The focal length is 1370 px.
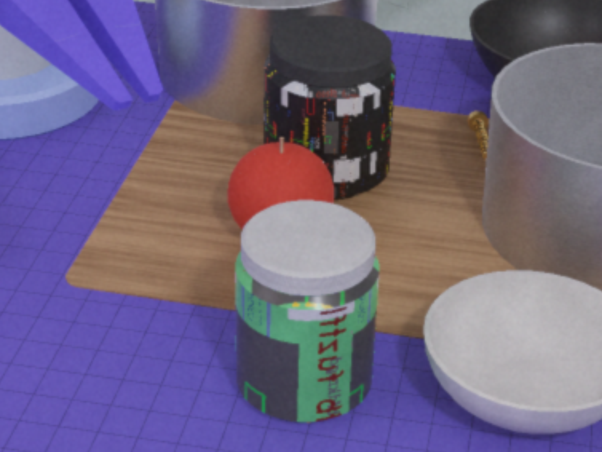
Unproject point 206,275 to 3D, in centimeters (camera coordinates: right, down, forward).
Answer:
(-5.8, 3.1, 85.9)

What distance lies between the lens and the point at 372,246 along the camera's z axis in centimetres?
71.4

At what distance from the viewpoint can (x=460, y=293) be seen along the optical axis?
78.8 centimetres

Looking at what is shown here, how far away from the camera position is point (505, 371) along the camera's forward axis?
781 millimetres

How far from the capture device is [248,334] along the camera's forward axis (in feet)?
2.389

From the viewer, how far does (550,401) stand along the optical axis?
2.494ft

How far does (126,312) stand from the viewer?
82.9cm

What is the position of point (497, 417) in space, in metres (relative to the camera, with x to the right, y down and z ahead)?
(0.103, 0.100, 0.712)

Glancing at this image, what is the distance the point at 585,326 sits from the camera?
791 mm

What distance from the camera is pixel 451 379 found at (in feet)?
2.361

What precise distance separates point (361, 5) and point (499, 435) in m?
0.380

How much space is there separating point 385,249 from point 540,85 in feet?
0.534
